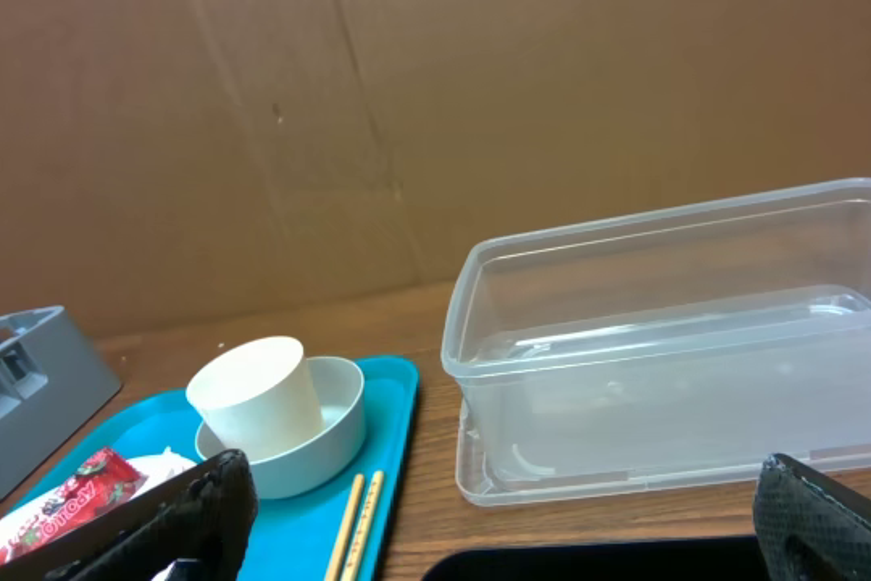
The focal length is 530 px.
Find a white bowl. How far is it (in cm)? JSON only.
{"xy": [289, 473], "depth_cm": 33.6}
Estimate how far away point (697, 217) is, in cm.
41.0
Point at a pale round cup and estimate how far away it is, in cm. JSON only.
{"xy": [254, 401], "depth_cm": 31.7}
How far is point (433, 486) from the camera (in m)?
0.345
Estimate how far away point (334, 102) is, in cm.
56.1
